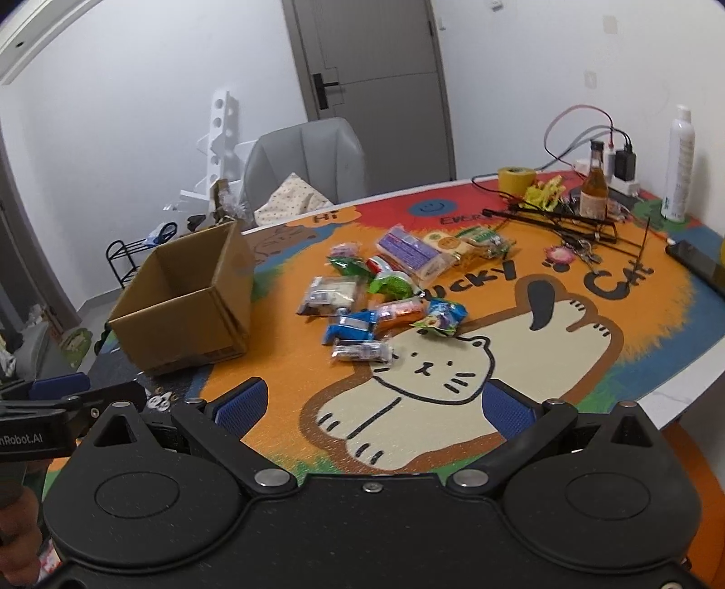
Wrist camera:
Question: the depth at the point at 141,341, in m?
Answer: approximately 0.334 metres

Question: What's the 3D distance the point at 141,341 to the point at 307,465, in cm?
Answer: approximately 25.1 centimetres

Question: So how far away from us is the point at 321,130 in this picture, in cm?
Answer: approximately 117.2 centimetres

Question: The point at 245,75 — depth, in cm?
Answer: approximately 162.3 centimetres

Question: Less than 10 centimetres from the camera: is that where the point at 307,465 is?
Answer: no

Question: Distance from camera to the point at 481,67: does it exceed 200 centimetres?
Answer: no

